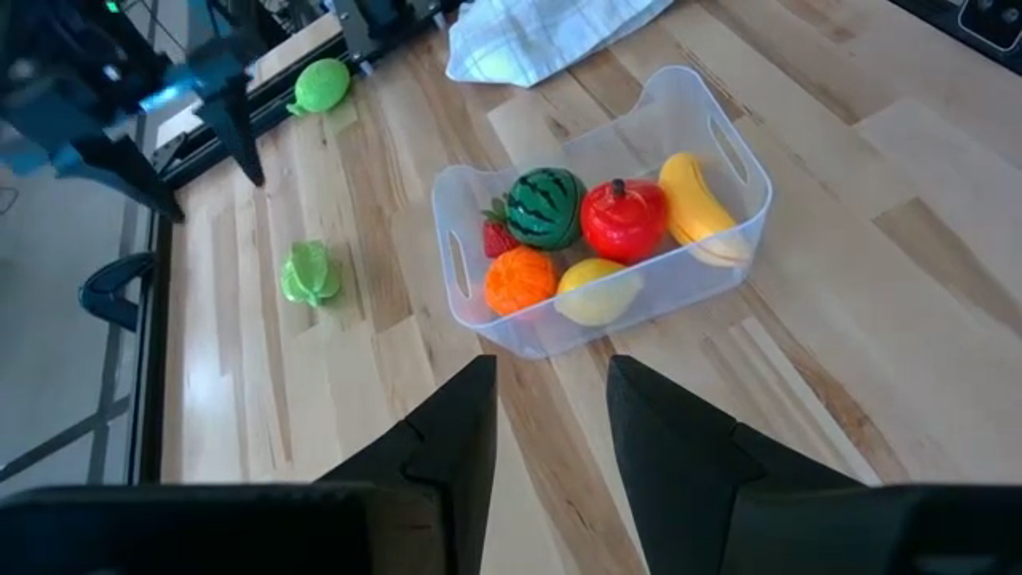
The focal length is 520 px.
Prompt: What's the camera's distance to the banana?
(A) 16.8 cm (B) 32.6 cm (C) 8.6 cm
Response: (B) 32.6 cm

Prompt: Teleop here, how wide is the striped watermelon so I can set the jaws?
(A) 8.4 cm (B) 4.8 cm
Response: (B) 4.8 cm

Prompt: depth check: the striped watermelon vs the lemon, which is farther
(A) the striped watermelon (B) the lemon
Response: (A) the striped watermelon

